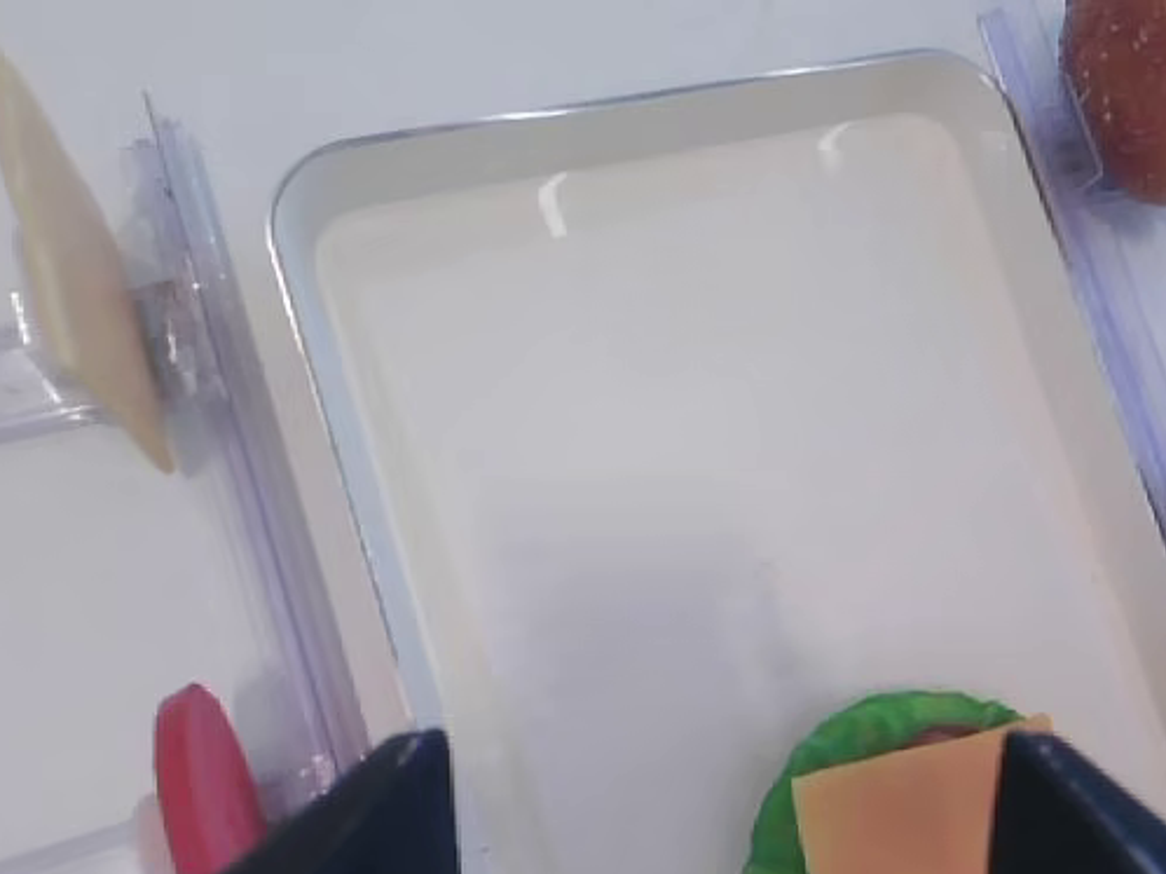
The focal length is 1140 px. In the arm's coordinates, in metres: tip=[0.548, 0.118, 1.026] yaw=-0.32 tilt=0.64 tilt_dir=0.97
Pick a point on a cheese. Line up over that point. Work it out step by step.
Cheese: at (895, 825)
Going straight down, the gripper lands at: (560, 786)
Error right in the picture ≈ 0.089 m
Error up in the picture ≈ -0.012 m
Picture right, in the arm's axes = (cos(yaw), sin(yaw)) = (cos(-0.32), sin(-0.32)) = (0.949, -0.315)
Picture up, in the arm's axes = (-sin(yaw), cos(yaw)) = (0.315, 0.949)
Move = error right · picture right + error up · picture up = 0.089 · (0.949, -0.315) + (-0.012) · (0.315, 0.949) = (0.081, -0.039) m
Target = tip + move = (0.548, 0.118) + (0.081, -0.039) = (0.629, 0.079) m
Length of the move = √(0.081² + (-0.039)²) = 0.090 m
Lined up already (within 0.02 m)? 0.090 ≥ 0.02, so no
